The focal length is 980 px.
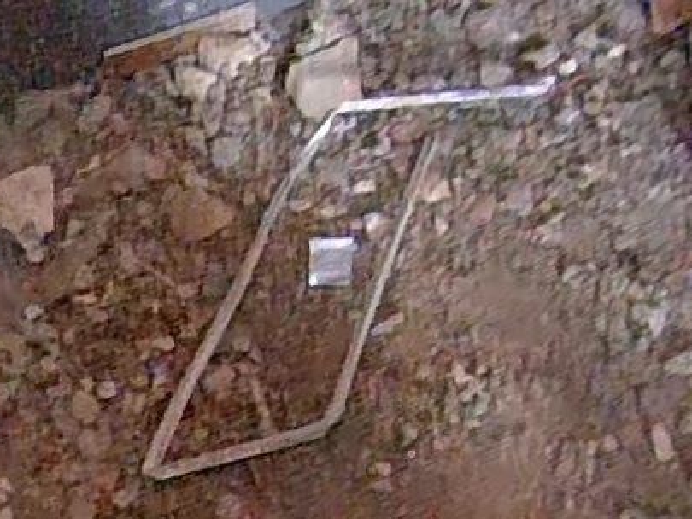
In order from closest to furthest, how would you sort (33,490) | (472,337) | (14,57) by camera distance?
(33,490)
(472,337)
(14,57)

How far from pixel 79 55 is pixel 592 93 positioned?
48.5 cm

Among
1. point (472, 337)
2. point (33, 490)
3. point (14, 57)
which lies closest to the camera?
point (33, 490)

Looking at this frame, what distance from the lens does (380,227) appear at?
85.8cm

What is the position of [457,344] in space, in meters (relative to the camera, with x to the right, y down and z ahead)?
(0.090, 0.069, 0.798)

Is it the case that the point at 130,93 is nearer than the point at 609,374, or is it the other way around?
the point at 609,374

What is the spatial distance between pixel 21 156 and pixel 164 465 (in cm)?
33.1

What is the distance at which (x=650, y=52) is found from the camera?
0.968 metres

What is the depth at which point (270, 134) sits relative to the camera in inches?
36.12

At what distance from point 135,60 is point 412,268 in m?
0.331

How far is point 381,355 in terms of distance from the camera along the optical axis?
78.9cm

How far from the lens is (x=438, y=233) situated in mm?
865

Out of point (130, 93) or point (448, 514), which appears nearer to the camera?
point (448, 514)

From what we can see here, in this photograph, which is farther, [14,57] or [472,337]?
[14,57]

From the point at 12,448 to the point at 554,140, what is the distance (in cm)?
53.9

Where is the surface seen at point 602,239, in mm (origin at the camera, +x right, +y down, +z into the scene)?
(225, -17, 863)

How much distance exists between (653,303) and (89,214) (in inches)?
18.99

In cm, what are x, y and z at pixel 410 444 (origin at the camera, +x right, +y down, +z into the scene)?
(5.0, 14.2, 75.4)

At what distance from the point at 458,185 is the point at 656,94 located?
0.715 feet

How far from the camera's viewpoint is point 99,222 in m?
0.850

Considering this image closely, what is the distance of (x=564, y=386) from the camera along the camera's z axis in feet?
2.565

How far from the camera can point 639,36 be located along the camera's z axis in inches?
38.77

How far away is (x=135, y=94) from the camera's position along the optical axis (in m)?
0.913
